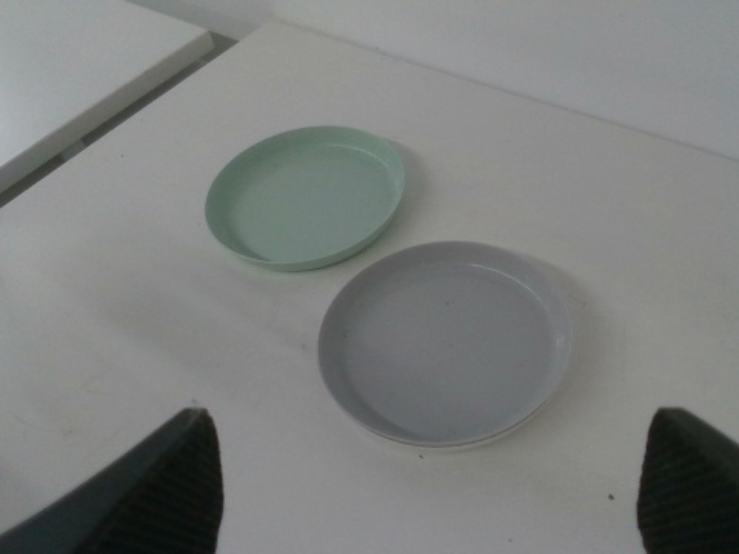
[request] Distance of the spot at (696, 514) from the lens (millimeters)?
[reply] It's roughly 97 millimeters from the lens.
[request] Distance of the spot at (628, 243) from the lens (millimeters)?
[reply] It's roughly 560 millimeters from the lens.
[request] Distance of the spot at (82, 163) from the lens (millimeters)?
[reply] It's roughly 746 millimeters from the lens.
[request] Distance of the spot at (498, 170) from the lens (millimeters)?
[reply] It's roughly 639 millimeters from the lens.
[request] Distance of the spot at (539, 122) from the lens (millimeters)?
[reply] It's roughly 674 millimeters from the lens.
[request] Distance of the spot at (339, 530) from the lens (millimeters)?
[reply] It's roughly 449 millimeters from the lens.
